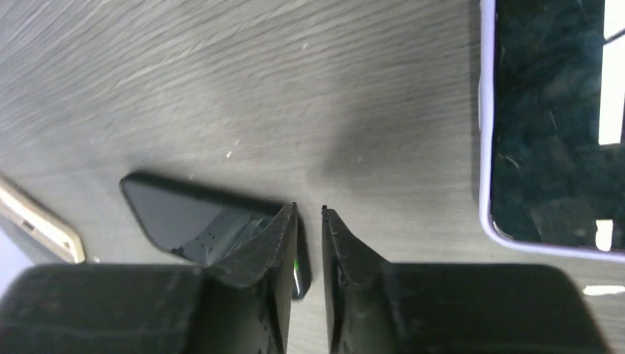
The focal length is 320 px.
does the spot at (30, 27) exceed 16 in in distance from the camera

no

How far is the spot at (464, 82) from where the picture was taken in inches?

roughly 4.3 in

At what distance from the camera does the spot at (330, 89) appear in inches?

roughly 5.2 in

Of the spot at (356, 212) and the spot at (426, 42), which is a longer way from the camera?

the spot at (356, 212)

